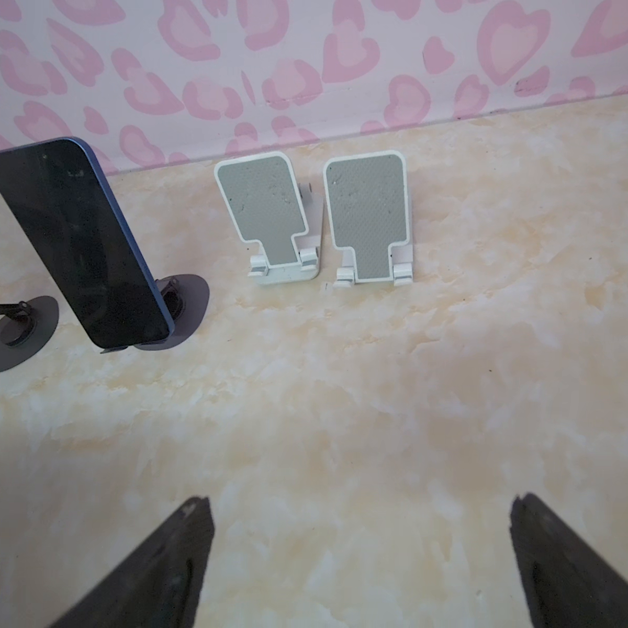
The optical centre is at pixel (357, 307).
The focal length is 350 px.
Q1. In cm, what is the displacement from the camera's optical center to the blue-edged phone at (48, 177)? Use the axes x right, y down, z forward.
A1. (-20.6, -8.6, 23.4)

